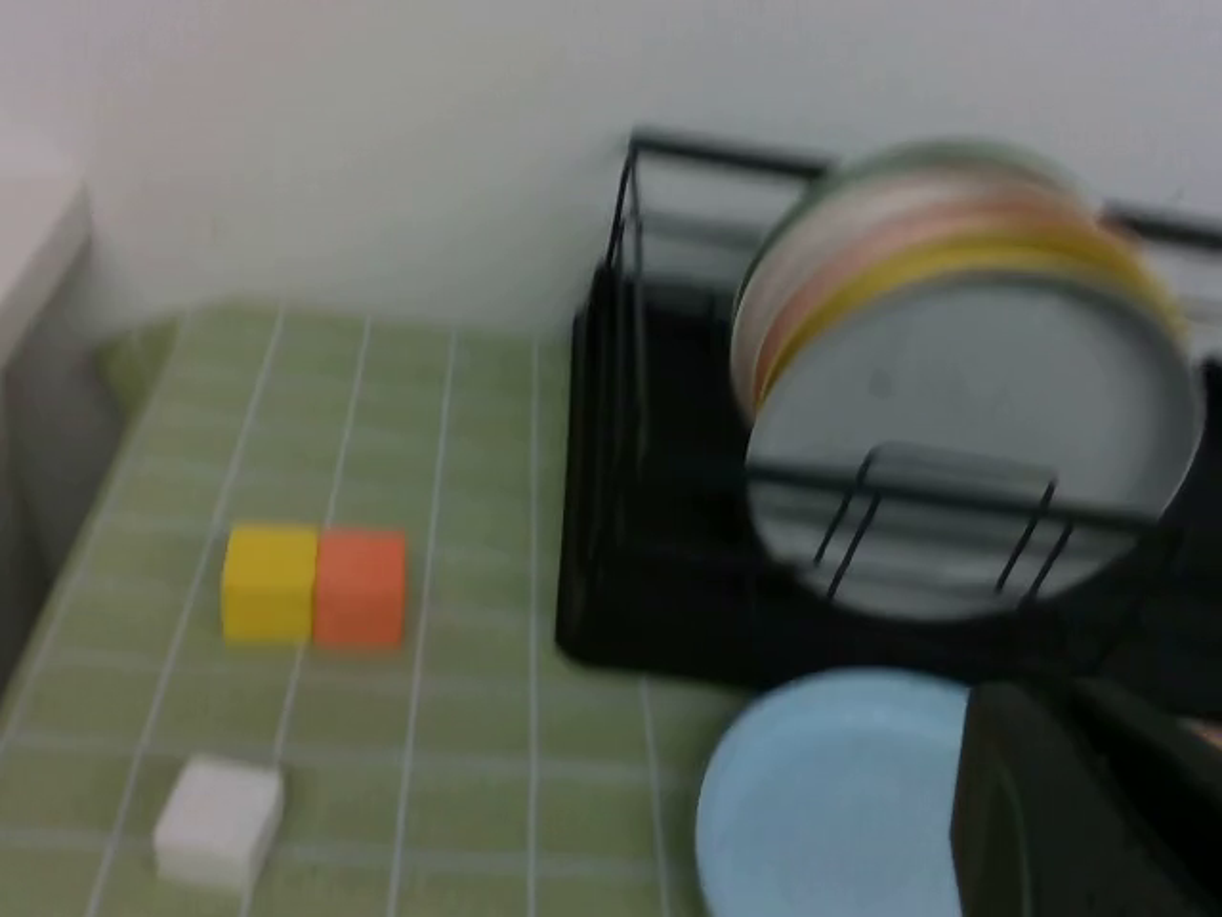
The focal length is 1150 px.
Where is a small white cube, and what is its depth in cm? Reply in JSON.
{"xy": [218, 822], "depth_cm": 40.6}
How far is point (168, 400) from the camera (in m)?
0.633
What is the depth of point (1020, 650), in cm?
54.2
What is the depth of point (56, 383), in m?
0.780
